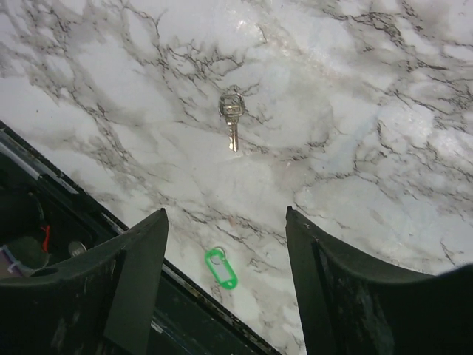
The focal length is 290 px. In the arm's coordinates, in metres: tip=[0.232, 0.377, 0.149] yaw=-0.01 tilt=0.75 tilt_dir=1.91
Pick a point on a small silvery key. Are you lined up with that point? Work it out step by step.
Small silvery key: at (230, 103)
Where the gripper would land, going straight down: (276, 176)
Gap right in the image ≈ -0.043 m
Gap up in the image ≈ 0.069 m
Image right, in the arm's axes = (cos(yaw), sin(yaw)) = (cos(-0.01), sin(-0.01)) = (1.000, -0.010)
Image up, in the arm's axes = (-sin(yaw), cos(yaw)) = (0.010, 1.000)
Move = gap right * image right + gap up * image up = -0.043 * (1.000, -0.010) + 0.069 * (0.010, 1.000) = (-0.042, 0.069) m
Goal = tip + move = (0.232, 0.377) + (-0.042, 0.069) = (0.190, 0.446) m
Distance to move = sqrt((-0.042)^2 + 0.069^2) = 0.081 m
Lined up (within 0.02 m)? 0.081 >= 0.02, so no
